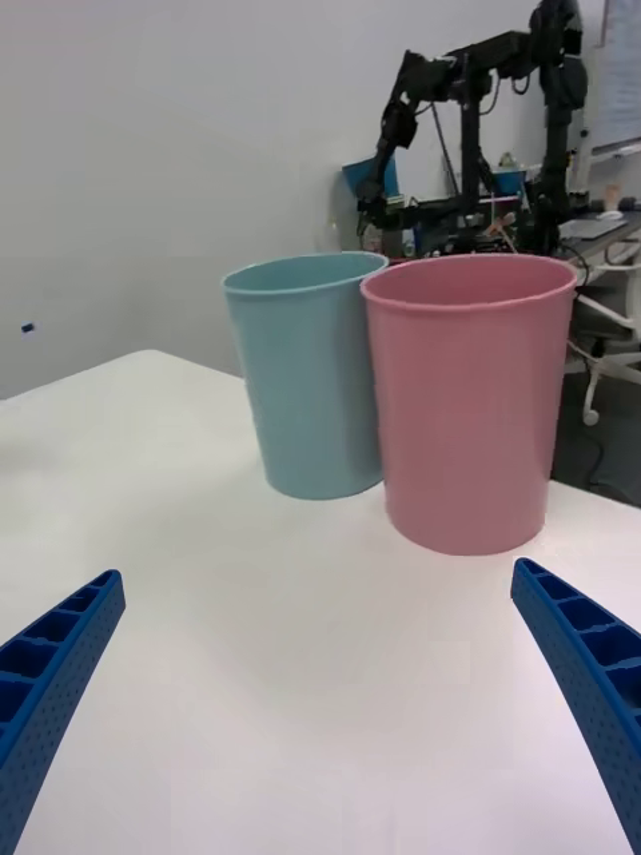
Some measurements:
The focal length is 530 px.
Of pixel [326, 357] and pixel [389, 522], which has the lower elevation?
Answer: pixel [389, 522]
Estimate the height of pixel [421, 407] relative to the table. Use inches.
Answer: 5.5 inches
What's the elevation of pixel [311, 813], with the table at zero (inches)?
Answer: 0.0 inches
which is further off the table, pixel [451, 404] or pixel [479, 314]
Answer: pixel [479, 314]
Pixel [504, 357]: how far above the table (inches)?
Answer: 7.2 inches
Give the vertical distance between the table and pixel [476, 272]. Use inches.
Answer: 8.1 inches
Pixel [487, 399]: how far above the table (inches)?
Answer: 5.9 inches
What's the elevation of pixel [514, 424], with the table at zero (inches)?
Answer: 4.9 inches
